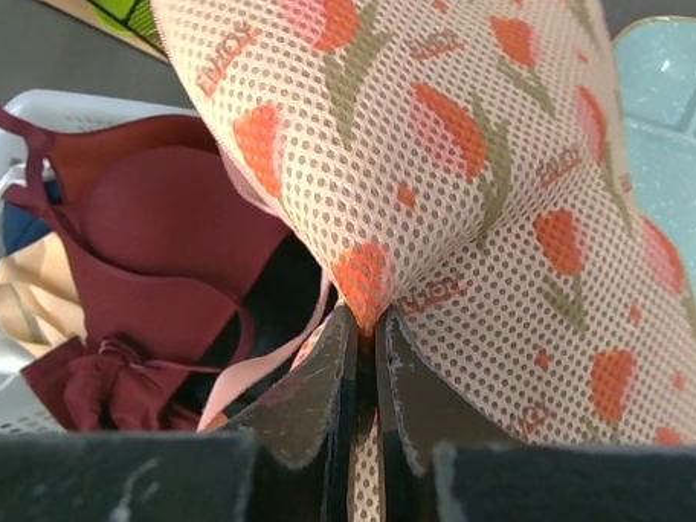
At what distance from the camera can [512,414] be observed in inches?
6.01

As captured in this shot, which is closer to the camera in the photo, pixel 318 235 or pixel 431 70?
pixel 318 235

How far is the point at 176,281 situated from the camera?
0.319 metres

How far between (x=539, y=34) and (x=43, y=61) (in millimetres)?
558

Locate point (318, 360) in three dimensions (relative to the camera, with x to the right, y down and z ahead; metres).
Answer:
(-0.005, 0.018, 0.113)

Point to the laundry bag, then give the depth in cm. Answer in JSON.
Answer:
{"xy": [476, 125], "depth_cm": 15.4}

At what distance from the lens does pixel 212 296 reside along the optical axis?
321 millimetres

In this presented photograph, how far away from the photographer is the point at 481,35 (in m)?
0.173

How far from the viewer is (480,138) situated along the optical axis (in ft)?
0.504

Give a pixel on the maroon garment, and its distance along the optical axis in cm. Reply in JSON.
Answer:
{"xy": [142, 232], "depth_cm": 32.9}

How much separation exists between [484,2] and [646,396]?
0.424ft

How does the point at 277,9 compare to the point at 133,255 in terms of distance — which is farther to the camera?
the point at 133,255

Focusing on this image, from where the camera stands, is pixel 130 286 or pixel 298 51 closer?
pixel 298 51

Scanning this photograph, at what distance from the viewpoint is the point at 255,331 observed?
324mm

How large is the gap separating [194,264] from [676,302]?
0.766ft

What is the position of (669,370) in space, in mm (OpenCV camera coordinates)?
(96, 33, 174)

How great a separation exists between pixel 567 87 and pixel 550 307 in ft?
0.237

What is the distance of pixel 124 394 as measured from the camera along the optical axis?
351 mm

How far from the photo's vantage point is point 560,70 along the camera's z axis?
0.610 ft
